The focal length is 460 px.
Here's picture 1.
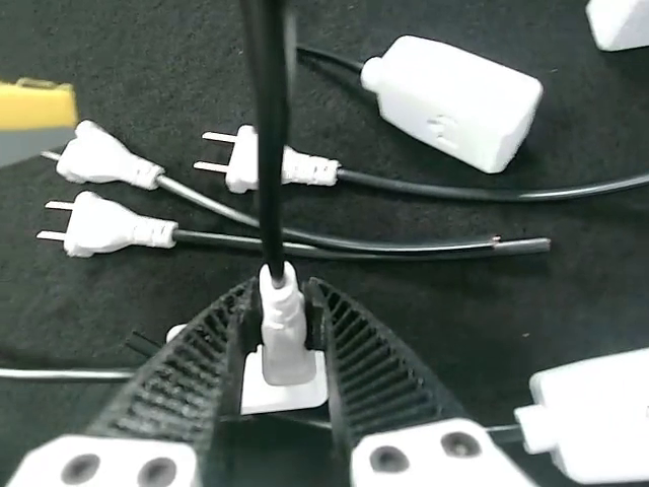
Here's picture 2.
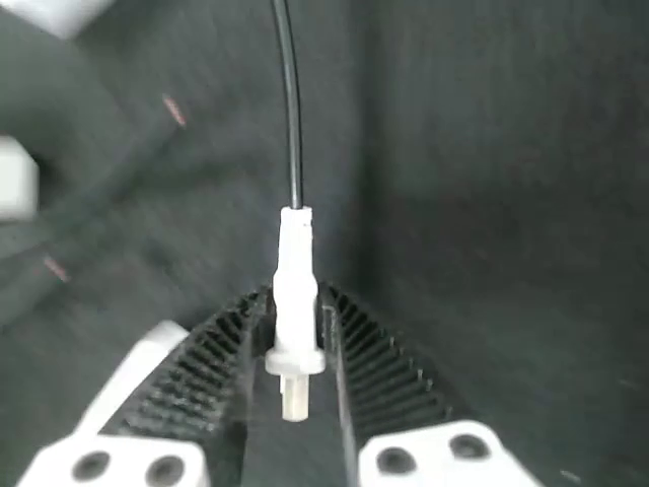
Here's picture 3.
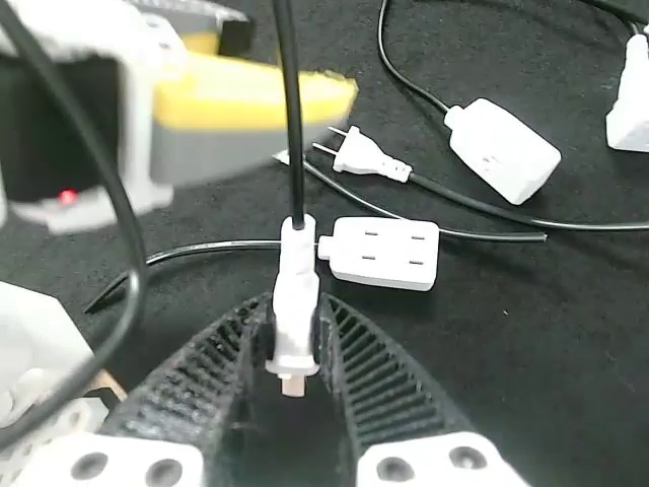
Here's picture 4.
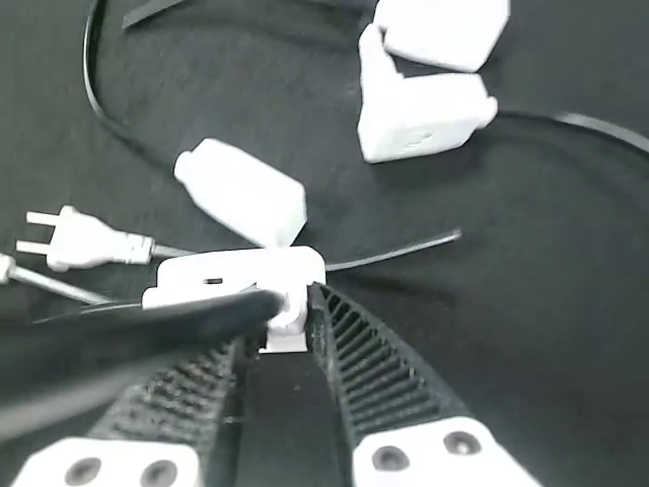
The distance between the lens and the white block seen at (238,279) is 13.3 centimetres.
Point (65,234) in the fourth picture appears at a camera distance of 18.5 centimetres.
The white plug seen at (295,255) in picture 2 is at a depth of 12.5 centimetres.
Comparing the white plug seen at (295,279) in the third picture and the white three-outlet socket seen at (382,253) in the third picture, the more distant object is the white three-outlet socket.
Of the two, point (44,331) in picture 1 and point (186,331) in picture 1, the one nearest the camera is point (186,331) in picture 1.
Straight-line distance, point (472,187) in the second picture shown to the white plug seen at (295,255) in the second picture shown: 5.6 centimetres.
